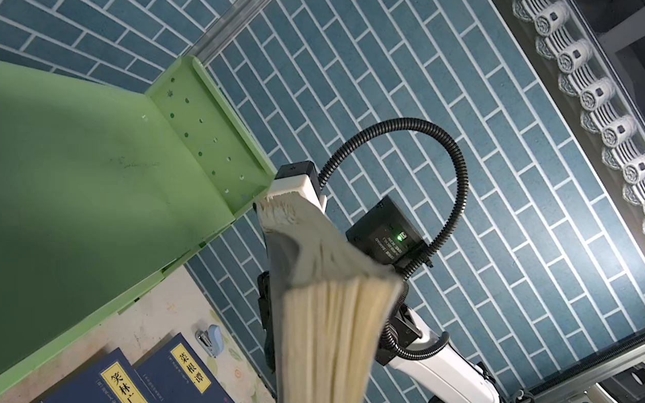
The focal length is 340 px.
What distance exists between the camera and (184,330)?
0.66 metres

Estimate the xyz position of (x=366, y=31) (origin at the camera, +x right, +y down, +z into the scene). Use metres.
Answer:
(0.090, -0.320, 0.765)

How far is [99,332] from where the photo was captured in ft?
1.67

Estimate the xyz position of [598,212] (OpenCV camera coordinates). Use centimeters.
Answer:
(55.2, 2.5, 70.3)

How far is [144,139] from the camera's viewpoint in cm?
40.5

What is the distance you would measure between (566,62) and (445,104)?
219 mm

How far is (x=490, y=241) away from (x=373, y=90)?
1.287ft

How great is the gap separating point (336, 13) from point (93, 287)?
0.71 metres

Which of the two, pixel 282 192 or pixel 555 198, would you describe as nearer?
pixel 282 192

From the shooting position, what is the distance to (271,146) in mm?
810

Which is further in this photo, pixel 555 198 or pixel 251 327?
pixel 251 327

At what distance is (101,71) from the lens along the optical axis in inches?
26.80

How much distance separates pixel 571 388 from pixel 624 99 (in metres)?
0.55

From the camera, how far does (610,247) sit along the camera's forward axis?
705 millimetres

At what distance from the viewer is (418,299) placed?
2.531 feet

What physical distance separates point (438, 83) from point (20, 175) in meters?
0.70

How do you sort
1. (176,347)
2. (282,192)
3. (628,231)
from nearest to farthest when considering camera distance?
(282,192) < (176,347) < (628,231)

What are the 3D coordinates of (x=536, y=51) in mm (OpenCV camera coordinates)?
(406, -260, 705)

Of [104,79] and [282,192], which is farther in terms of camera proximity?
[104,79]

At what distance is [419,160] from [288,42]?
0.37 metres

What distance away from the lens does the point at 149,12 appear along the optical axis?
64.8 cm

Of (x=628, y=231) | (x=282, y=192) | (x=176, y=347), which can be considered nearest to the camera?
(x=282, y=192)

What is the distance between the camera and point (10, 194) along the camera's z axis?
21.9cm
